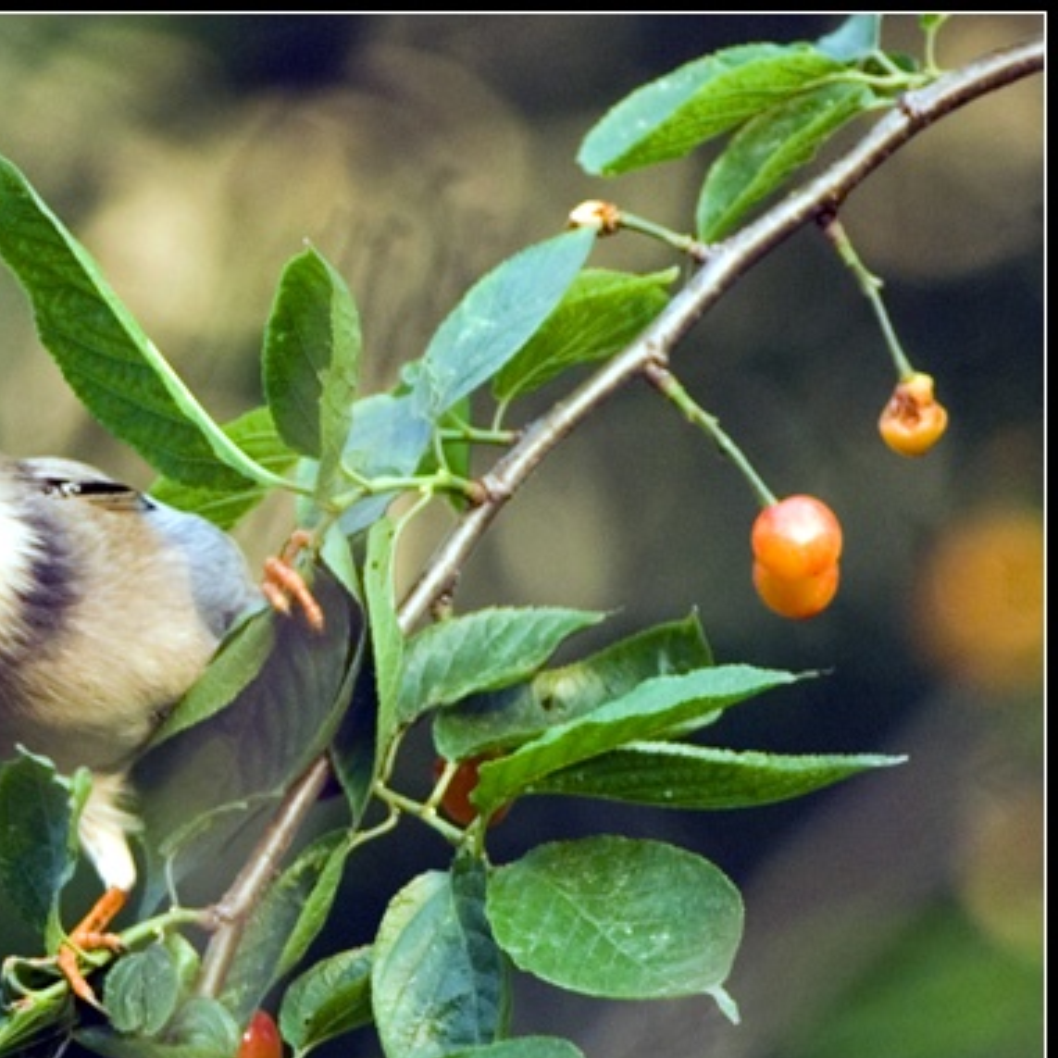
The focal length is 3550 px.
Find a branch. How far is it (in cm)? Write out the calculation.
Position in the image: (590, 401)
Edge pixels: (198, 984), (1031, 43)
Span in the image = √((1031 - 198)² + (984 - 43)²) = 1257 px
True span ≈ 28.8 cm
Distance = focal length · true span / span in the image = 3550 · 28.8 / 1257 = 81.3 cm
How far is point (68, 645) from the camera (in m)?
1.010
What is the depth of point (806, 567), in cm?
83.2
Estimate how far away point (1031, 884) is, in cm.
101.9
